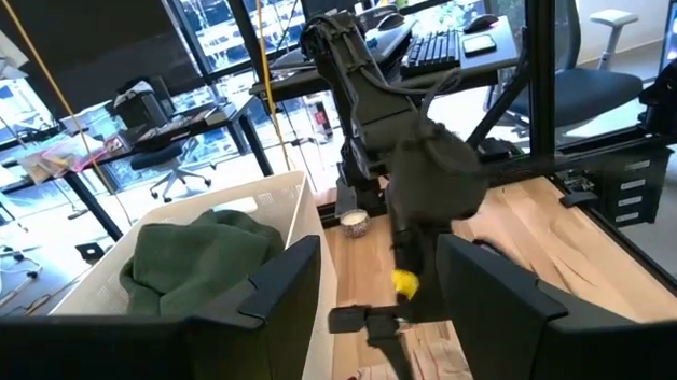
When you look at this photo, can you tell me which of the two, pixel [133, 27] or pixel [217, 155], is positioned farther away from the camera that took it?
pixel [217, 155]

which one is more distant pixel [63, 157] or pixel [31, 224]
pixel [31, 224]

From where this photo was taken, how far away is pixel [273, 196]? Use meters. Round it.
0.6 metres

i need the depth for pixel [134, 127]
Use meters. Round it.
2.5 metres

